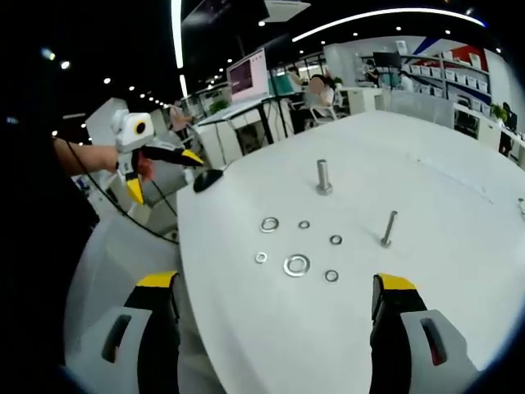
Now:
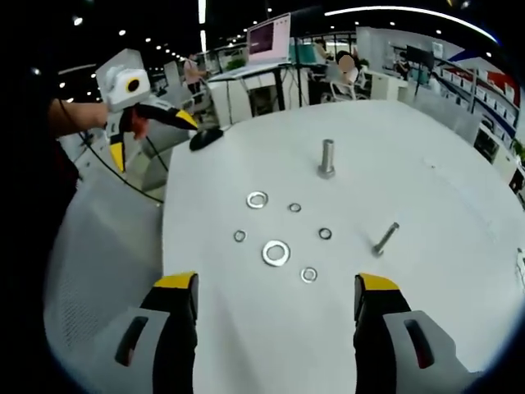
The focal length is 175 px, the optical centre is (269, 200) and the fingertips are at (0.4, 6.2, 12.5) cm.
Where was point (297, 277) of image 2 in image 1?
[320, 281]
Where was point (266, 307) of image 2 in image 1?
[297, 313]
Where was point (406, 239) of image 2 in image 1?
[408, 225]
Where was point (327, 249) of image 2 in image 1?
[341, 252]
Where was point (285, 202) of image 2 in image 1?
[295, 221]
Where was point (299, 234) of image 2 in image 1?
[313, 245]
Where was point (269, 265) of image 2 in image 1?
[292, 277]
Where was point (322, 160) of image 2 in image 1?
[319, 179]
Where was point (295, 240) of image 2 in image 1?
[311, 250]
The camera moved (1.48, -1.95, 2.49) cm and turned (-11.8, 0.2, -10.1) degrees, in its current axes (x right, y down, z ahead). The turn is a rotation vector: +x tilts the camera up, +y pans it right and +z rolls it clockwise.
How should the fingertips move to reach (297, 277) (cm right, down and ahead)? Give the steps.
Same point in image 1: (320, 281)
Lens distortion: too large to triangulate
Depth ≈ 18.1 cm
Right of the camera ≈ 3.2 cm
Down from the camera ≈ 8.6 cm
From the fingertips = (right, down, depth) − fingertips = (3.2, 8.6, 18.1) − (0.4, 6.2, 12.5) = (2.8, 2.4, 5.6) cm
Between the fingers? no
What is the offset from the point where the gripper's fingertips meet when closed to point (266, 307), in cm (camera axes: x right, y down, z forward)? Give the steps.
Same point in image 1: (297, 313)
Lens distortion: too large to triangulate
Depth ≈ 16.1 cm
Right of the camera ≈ -0.3 cm
Down from the camera ≈ 11.3 cm
From the fingertips = (right, down, depth) − fingertips = (-0.3, 11.3, 16.1) − (0.4, 6.2, 12.5) = (-0.7, 5.1, 3.6) cm
Between the fingers? no
